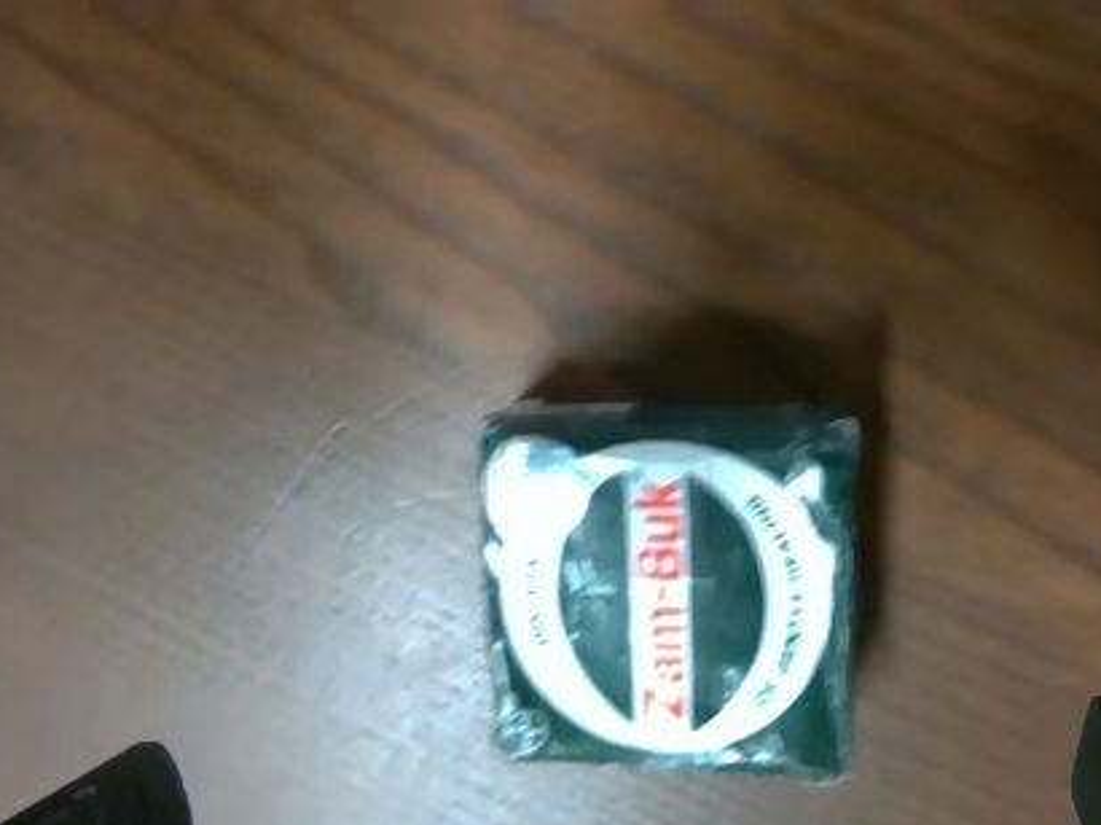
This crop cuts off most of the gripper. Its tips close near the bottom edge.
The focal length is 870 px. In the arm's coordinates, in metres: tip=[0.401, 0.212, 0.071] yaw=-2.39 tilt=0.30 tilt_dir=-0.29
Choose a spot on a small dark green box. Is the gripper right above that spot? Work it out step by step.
Small dark green box: pixel (664, 511)
Going straight down, the gripper lands at: (658, 630)
Gap right in the image ≈ 0.001 m
Gap up in the image ≈ 0.021 m
Image right, in the arm's axes = (cos(yaw), sin(yaw)) = (cos(-2.39), sin(-2.39)) = (-0.731, -0.683)
Image up, in the arm's axes = (-sin(yaw), cos(yaw)) = (0.683, -0.731)
Move = gap right × image right + gap up × image up = 0.001 × (-0.731, -0.683) + 0.021 × (0.683, -0.731) = (0.014, -0.016) m
New position = tip + move = (0.401, 0.212) + (0.014, -0.016) = (0.415, 0.196) m
Distance to move = √(0.014² + (-0.016)²) = 0.021 m
Lined up (within 0.02 m)? 0.021 ≥ 0.02, so no
